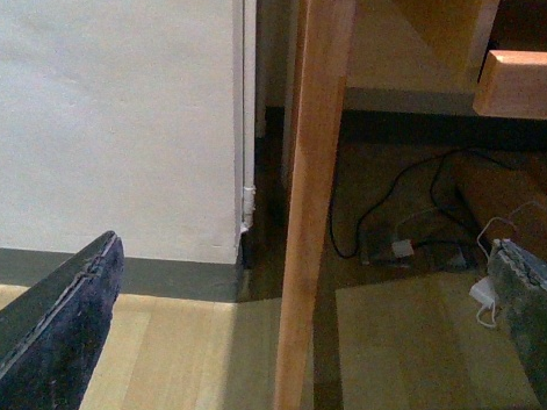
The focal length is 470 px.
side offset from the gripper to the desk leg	Right: 0.043 m.
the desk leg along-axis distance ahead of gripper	0.290 m.
